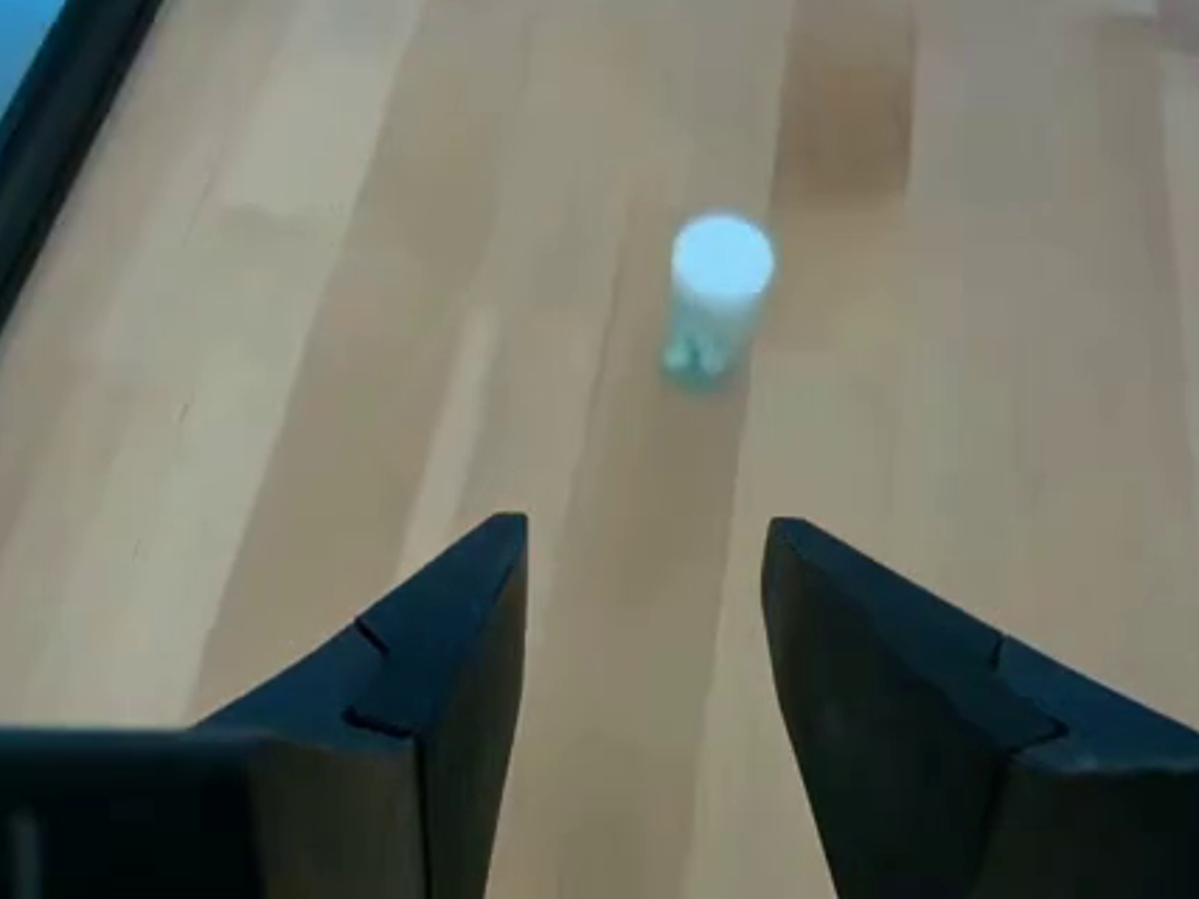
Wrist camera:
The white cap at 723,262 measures 2.6 cm across.
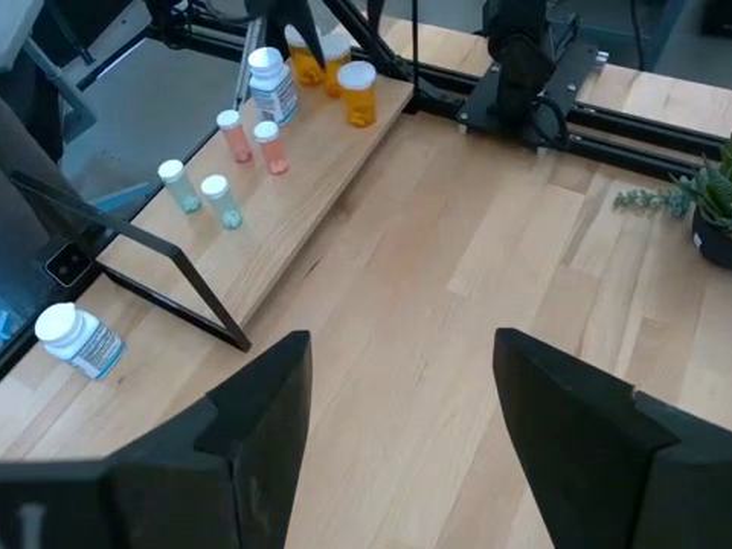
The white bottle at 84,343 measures 4.9 cm across.
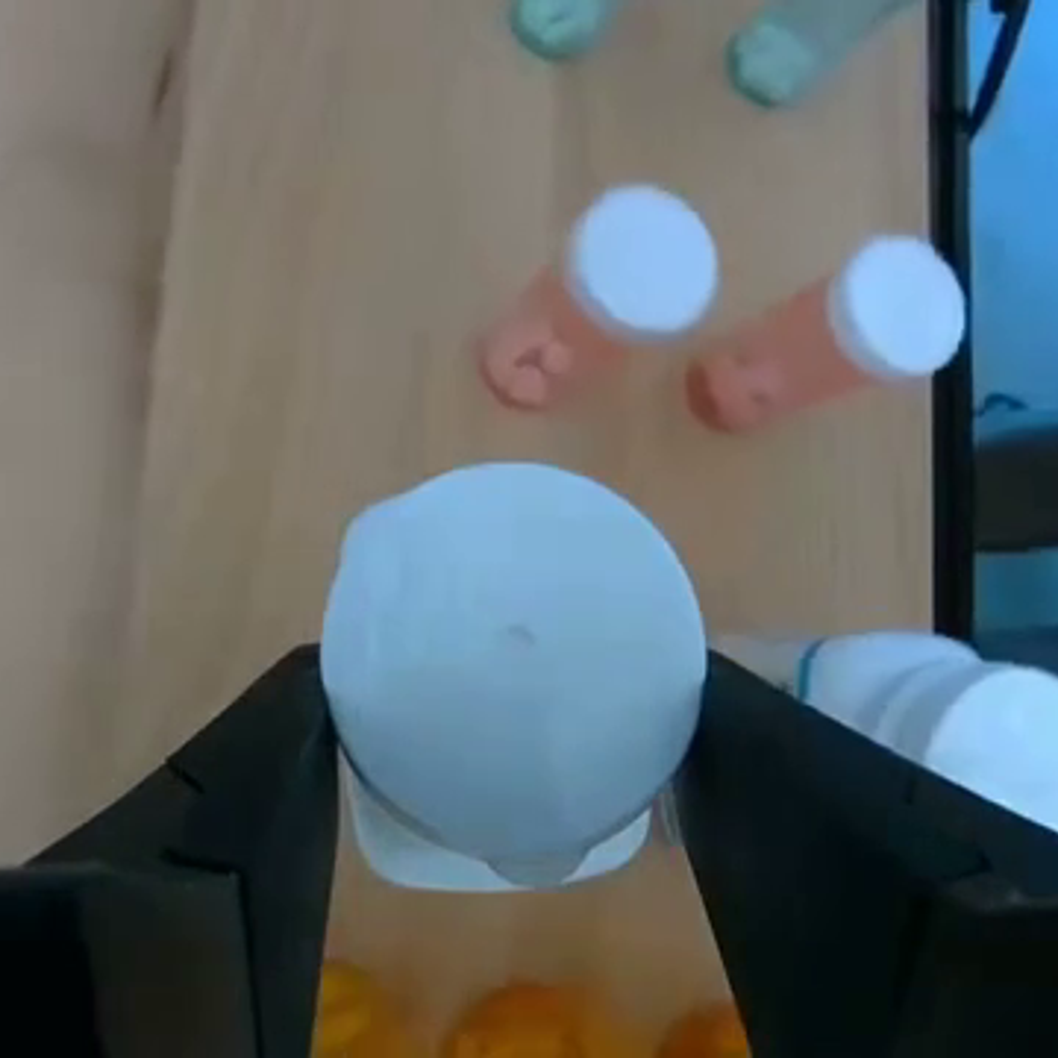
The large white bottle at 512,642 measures 3.8 cm across.
